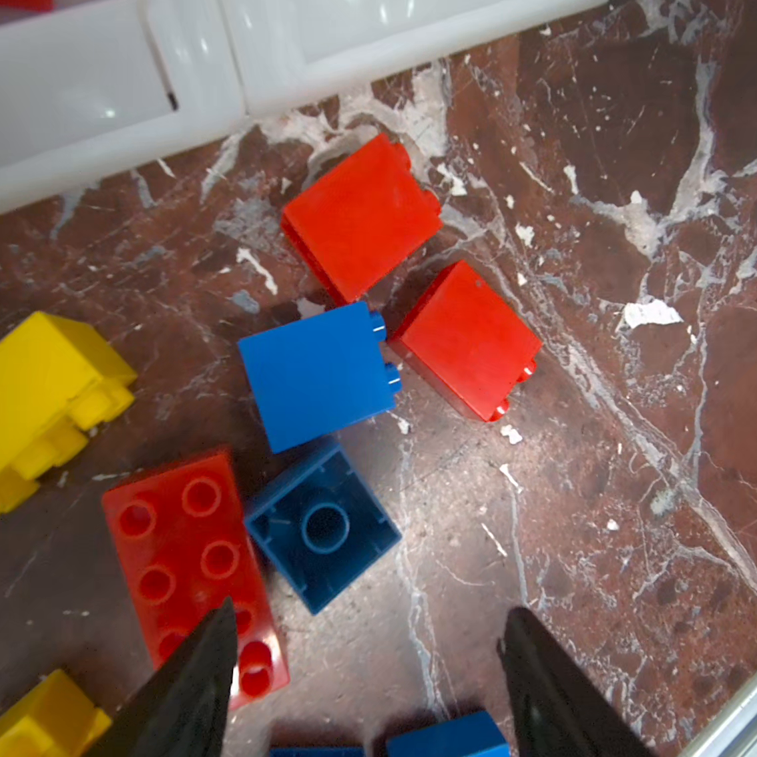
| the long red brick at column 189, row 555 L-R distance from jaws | Left 1.8 inches. |
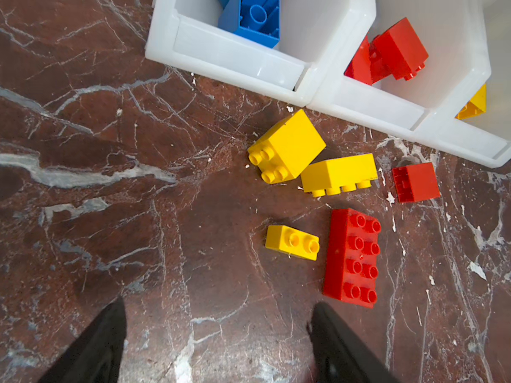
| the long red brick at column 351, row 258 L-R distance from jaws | Right 4.1 inches. |
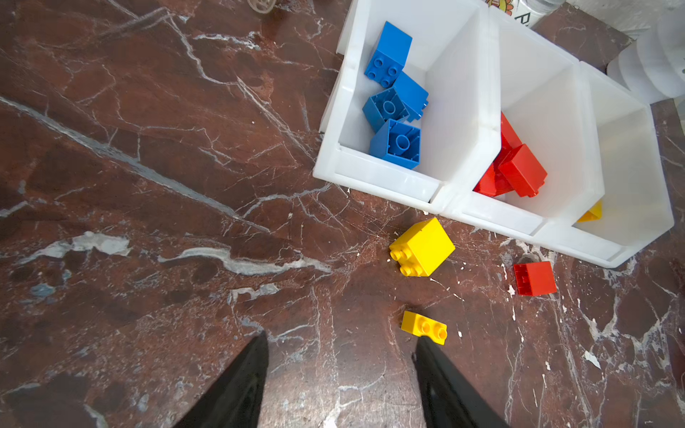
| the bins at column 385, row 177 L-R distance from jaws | Right 1.5 inches. |
